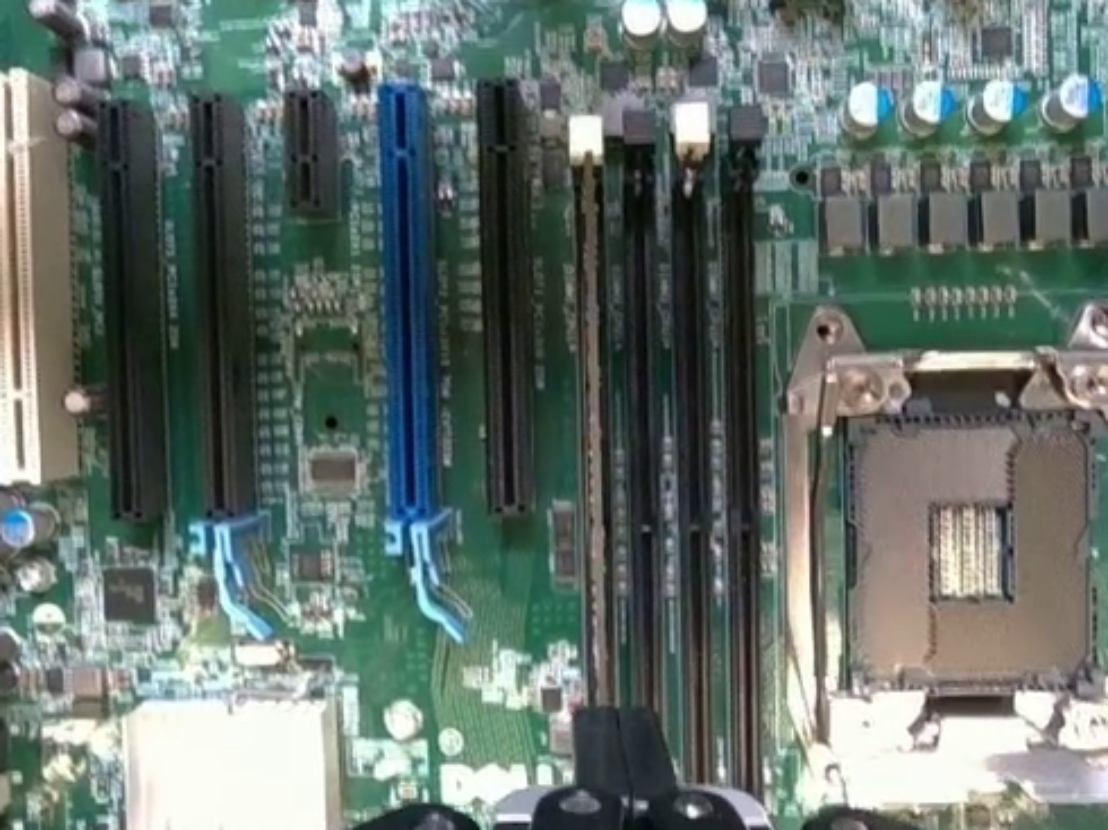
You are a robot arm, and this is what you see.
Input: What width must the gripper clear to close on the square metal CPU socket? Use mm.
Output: 49 millimeters
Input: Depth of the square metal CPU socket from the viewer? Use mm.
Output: 186 millimeters
